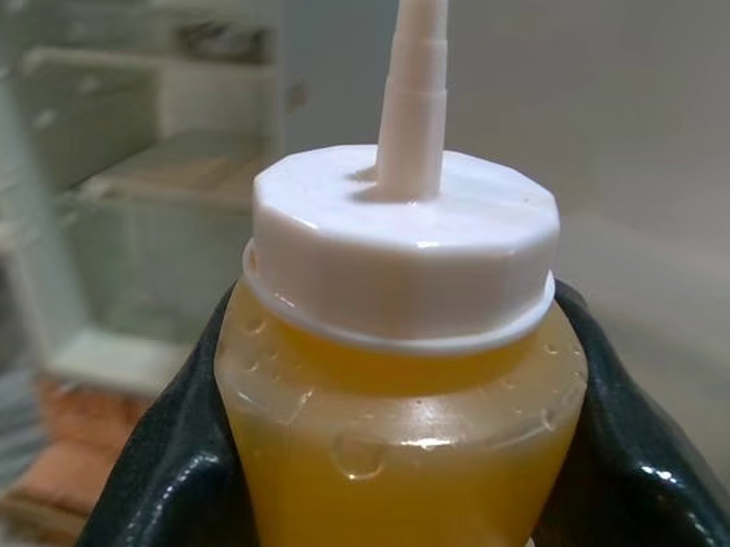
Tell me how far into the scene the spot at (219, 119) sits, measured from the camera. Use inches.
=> ~33.5 in
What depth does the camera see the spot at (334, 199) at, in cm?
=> ~6.1 cm
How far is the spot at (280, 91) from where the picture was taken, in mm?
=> ~330 mm
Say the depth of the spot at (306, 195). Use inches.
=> ~2.4 in
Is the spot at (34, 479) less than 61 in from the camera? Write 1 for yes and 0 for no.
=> 1
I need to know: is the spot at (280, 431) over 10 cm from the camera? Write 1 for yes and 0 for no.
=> 0
